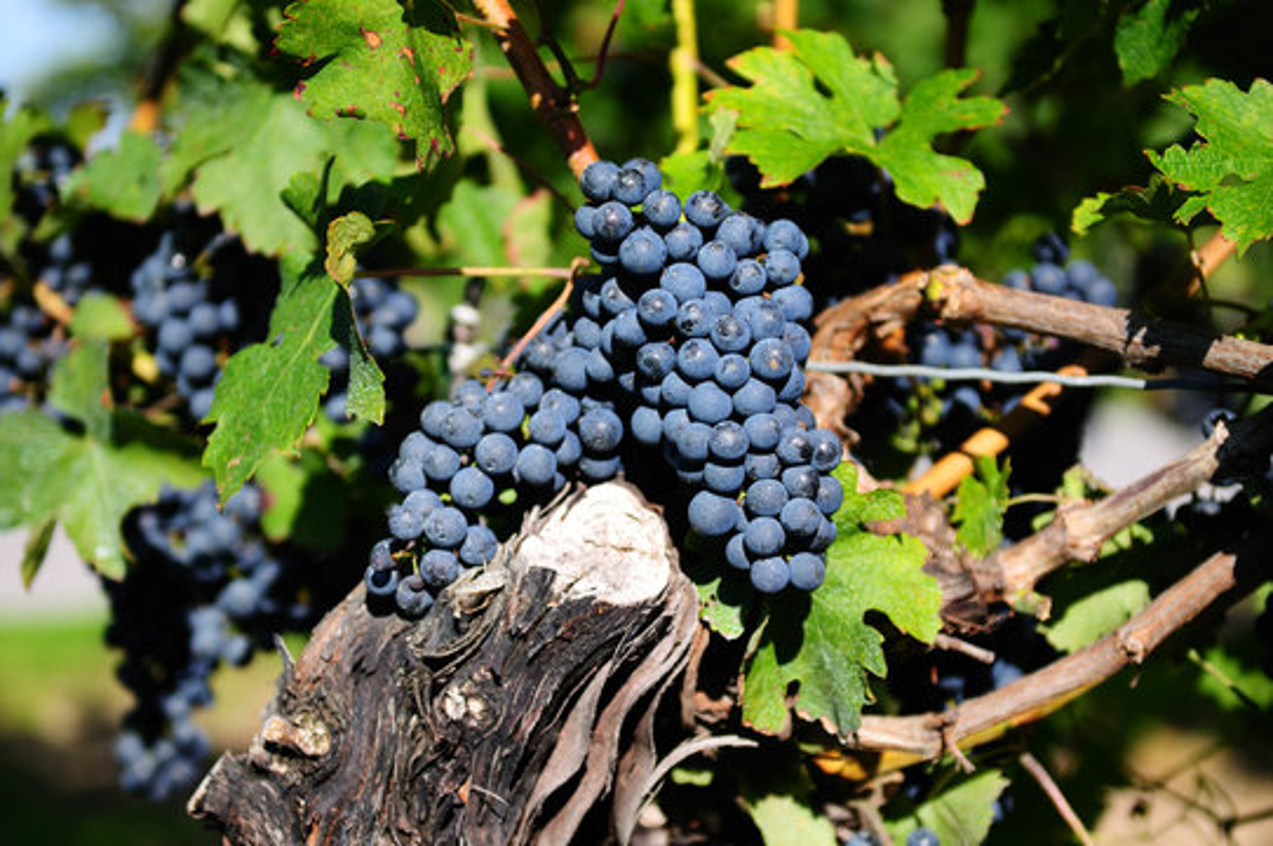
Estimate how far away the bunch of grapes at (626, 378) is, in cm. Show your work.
Opposite edges: (398, 446), (839, 446)
Actual size ≈ 13.8 cm
Size in the image = 839 - 398 = 441 px
Focal length ≈ 2660 px
Distance = focal length · actual size / size in the image = 2660 · 13.8 / 441 = 83.2 cm
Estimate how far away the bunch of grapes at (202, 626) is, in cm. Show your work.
Opposite edges: (168, 489), (166, 798)
Actual size ≈ 12.2 cm
Size in the image = √((168 - 166)² + (798 - 489)²) = 309 px
Distance = focal length · actual size / size in the image = 2660 · 12.2 / 309 = 105.0 cm
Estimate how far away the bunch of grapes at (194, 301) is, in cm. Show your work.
Opposite edges: (275, 265), (180, 407)
Actual size ≈ 6.5 cm
Size in the image = √((275 - 180)² + (407 - 265)²) = 171 px
Distance = focal length · actual size / size in the image = 2660 · 6.5 / 171 = 101.1 cm
